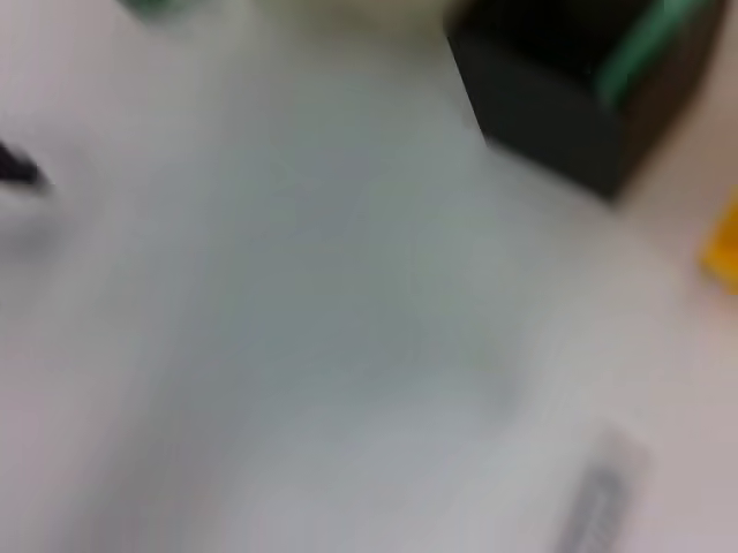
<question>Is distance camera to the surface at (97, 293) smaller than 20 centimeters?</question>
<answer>No.</answer>
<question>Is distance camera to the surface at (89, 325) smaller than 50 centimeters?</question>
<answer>Yes.</answer>
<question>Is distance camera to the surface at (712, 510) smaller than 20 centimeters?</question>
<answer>No.</answer>
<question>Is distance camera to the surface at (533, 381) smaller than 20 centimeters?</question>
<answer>No.</answer>
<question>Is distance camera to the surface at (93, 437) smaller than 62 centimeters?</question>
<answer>Yes.</answer>
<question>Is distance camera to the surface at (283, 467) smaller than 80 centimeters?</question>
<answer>Yes.</answer>
